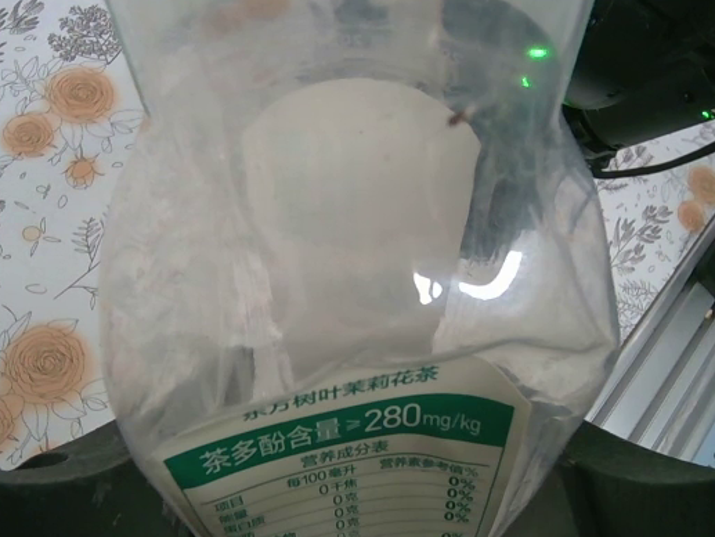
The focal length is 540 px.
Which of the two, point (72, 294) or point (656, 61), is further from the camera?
point (72, 294)

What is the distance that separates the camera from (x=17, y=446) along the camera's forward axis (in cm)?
27.7

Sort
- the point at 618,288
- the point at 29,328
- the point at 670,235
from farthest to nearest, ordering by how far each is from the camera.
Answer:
the point at 670,235 → the point at 618,288 → the point at 29,328

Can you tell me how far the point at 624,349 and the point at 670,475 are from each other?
1.253ft

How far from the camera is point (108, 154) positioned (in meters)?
0.34

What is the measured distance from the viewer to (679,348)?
42.3cm

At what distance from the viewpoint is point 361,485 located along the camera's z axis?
0.161 ft

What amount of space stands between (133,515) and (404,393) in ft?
0.15

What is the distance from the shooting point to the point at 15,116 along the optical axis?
330 mm

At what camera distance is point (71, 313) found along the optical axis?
0.30m

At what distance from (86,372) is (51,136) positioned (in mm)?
149

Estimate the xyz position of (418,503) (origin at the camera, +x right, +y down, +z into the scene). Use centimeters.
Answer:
(0.6, 2.3, 5.1)

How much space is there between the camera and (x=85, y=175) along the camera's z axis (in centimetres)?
33.1

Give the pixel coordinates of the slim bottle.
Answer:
[356, 302]

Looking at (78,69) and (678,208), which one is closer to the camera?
(78,69)

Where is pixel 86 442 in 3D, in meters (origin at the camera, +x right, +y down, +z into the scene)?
(-0.042, 0.027, 0.083)

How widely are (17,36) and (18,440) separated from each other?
0.25 m

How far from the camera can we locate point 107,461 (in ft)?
0.24
